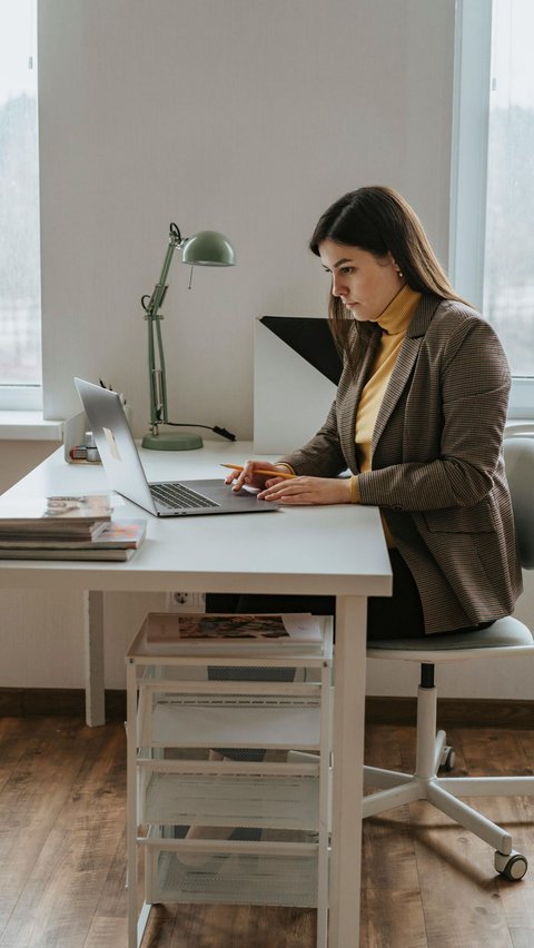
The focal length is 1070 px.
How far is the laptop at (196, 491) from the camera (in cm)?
201.6
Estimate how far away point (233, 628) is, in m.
1.808
